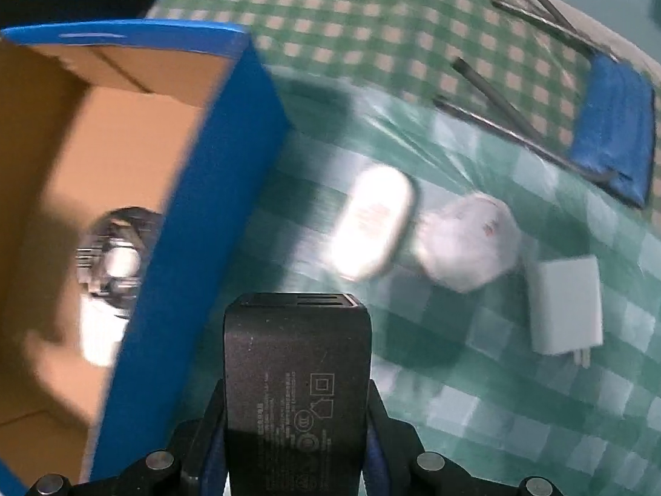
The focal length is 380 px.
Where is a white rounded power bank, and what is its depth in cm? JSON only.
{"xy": [372, 218], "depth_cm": 21.0}
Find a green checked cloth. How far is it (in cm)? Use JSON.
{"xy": [325, 10], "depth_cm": 57.4}
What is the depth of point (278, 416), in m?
0.09
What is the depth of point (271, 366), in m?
0.09
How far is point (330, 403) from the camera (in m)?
0.09
